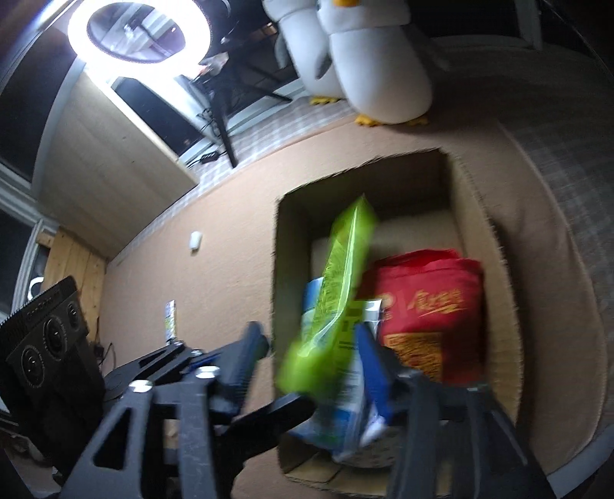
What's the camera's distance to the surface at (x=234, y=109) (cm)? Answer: It's 45.6 cm away.
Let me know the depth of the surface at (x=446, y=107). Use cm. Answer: Close to 23.7 cm.
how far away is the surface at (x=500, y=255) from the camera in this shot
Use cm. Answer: It's roughly 11.6 cm from the lens.
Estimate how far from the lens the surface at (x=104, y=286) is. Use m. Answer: Depth: 0.643 m.
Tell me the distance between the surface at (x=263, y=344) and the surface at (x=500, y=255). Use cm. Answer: Roughly 15.2 cm.
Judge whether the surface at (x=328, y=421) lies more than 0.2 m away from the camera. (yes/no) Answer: No.
